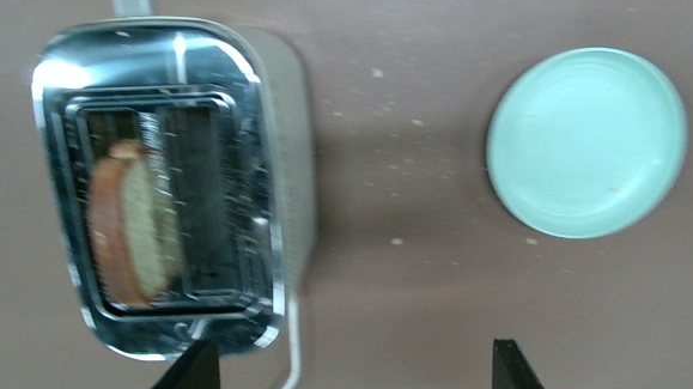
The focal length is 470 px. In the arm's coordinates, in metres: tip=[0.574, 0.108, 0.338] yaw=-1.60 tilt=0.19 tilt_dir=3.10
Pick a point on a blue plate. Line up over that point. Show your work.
Blue plate: pixel (587, 139)
Where the gripper would land: (377, 145)
Error right in the picture ≈ 0.223 m
Error up in the picture ≈ 0.004 m
Picture right, in the arm's axes = (cos(yaw), sin(yaw)) = (cos(-1.60), sin(-1.60)) = (-0.029, -1.000)
Picture up, in the arm's axes = (-sin(yaw), cos(yaw)) = (1.000, -0.029)
Move = error right * picture right + error up * picture up = 0.223 * (-0.029, -1.000) + 0.004 * (1.000, -0.029) = (-0.002, -0.223) m
Goal = tip + move = (0.574, 0.108) + (-0.002, -0.223) = (0.572, -0.115) m
Distance to move = sqrt((-0.002)^2 + (-0.223)^2) = 0.223 m
Lined up before moving (within 0.02 m)? 0.223 >= 0.02, so no
